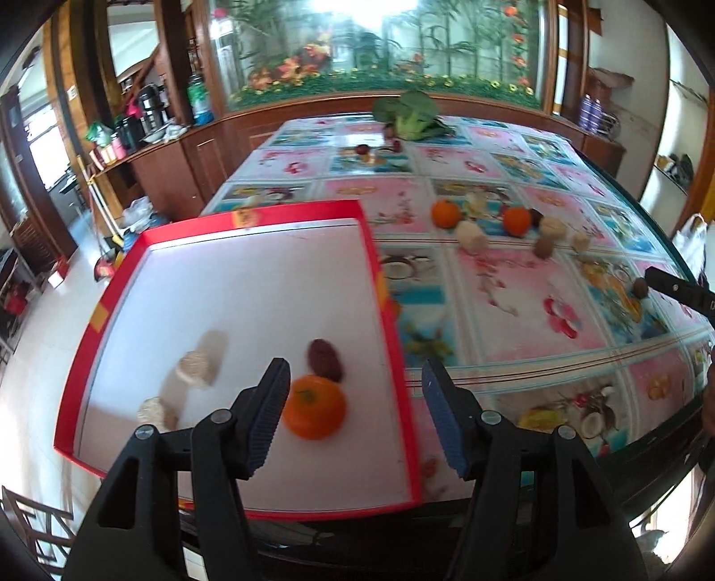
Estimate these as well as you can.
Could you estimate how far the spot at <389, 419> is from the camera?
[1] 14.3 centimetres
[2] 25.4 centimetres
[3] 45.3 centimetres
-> 1
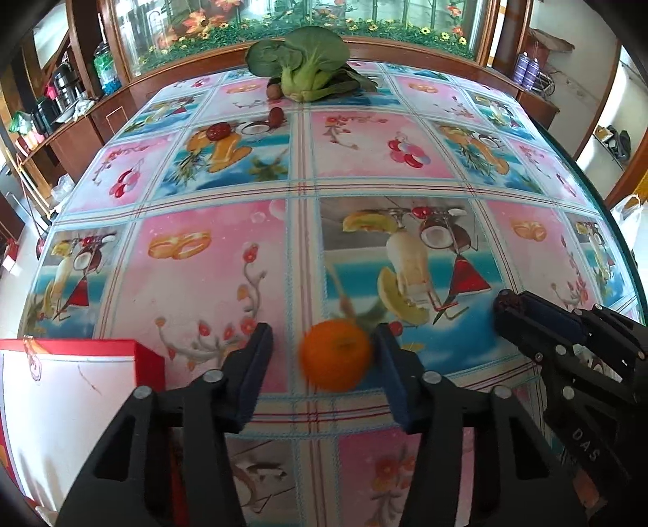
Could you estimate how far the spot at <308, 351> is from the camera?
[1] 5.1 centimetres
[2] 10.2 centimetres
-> 2
